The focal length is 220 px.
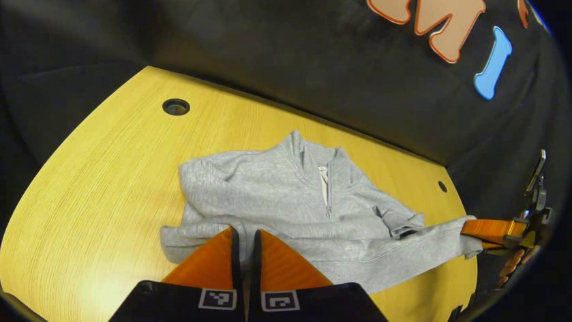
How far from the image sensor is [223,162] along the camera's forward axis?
32.4 centimetres

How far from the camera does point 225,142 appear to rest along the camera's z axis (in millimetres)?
365

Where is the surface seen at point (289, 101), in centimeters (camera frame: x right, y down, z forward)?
(1.0, -14.2, 44.4)

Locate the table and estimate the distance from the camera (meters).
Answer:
[87,198], 0.189 meters

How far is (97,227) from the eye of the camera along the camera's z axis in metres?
0.177

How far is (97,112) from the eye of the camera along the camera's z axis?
10.61 inches

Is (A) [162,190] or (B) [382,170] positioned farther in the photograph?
(B) [382,170]

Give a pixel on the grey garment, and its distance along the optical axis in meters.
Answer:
[277, 198], 0.316 meters

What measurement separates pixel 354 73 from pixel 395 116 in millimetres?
184

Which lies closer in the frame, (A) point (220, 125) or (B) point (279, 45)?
(B) point (279, 45)

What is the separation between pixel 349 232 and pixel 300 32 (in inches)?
14.61

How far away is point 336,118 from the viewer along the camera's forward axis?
0.487 m

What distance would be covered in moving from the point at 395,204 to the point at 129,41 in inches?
23.94

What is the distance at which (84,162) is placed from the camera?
21.3 centimetres

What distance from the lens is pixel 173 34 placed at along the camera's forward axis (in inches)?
10.89

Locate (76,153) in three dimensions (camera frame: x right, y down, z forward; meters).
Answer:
(-0.307, -0.003, 0.213)

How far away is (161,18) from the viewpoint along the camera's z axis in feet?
0.795

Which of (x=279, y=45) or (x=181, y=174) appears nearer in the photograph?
(x=181, y=174)

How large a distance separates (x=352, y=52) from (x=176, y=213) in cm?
41.7
